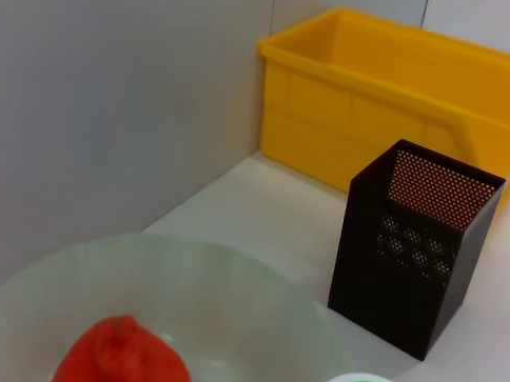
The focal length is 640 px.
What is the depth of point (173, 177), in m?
0.528
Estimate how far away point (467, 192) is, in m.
0.427
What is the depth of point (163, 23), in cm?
44.8
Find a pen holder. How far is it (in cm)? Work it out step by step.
Position in the image: (385, 274)
Endpoints: (374, 332), (439, 153)
Size in pixels = √((439 - 374)² + (332 - 153)²) = 190 px
Physical size ≈ 12.8 cm
Depth = focal length · physical size / size in pixels = 640 · 12.8 / 190 = 43.1 cm
